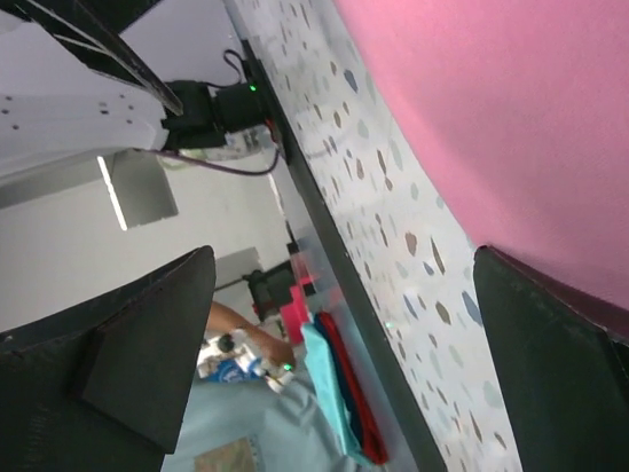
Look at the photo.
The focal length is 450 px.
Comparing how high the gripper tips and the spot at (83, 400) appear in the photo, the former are higher.
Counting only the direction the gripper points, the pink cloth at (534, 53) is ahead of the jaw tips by 10 millimetres.
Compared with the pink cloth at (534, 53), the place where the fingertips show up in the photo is lower.
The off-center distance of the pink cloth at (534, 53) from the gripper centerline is 44 millimetres right.
